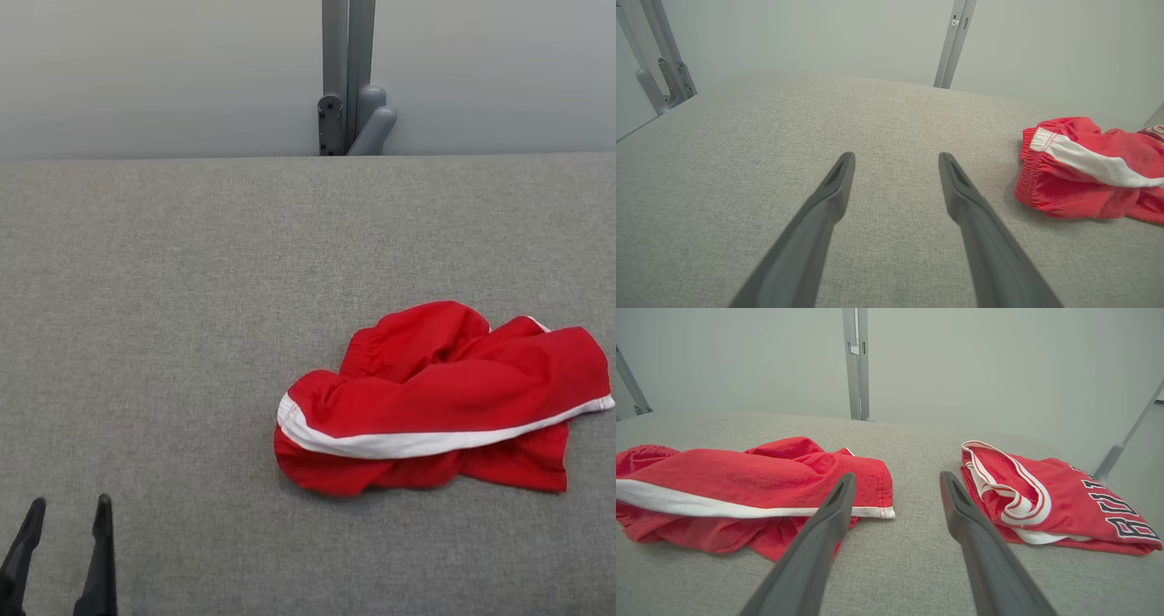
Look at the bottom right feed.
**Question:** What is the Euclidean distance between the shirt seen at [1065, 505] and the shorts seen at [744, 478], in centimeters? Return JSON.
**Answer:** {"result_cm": 33.8}

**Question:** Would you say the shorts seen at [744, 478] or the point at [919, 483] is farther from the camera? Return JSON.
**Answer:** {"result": "point at [919, 483]"}

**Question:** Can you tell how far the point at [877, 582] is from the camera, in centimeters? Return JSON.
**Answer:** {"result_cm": 19.1}

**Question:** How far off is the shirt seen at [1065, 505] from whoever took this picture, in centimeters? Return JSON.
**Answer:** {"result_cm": 23.6}

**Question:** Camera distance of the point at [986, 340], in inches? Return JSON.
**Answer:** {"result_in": 25.0}

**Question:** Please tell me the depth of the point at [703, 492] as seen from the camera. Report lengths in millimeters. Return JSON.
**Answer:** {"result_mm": 181}

